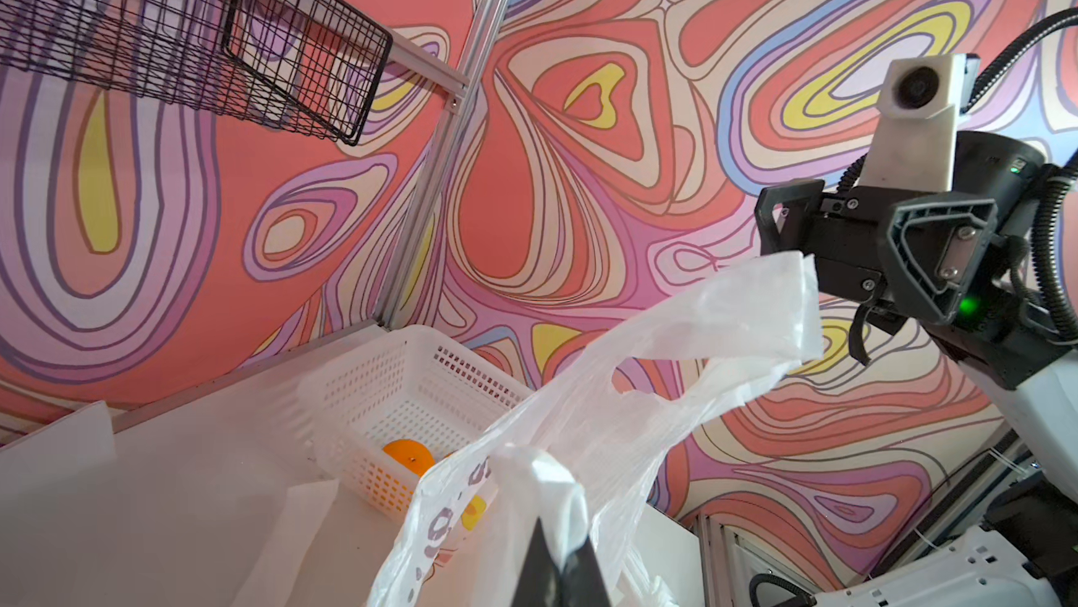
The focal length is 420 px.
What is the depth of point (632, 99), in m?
0.667
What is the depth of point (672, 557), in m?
0.646
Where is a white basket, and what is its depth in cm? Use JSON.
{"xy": [410, 386], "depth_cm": 67.5}
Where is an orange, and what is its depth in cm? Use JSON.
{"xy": [418, 453], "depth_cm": 50.9}
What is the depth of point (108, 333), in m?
0.421
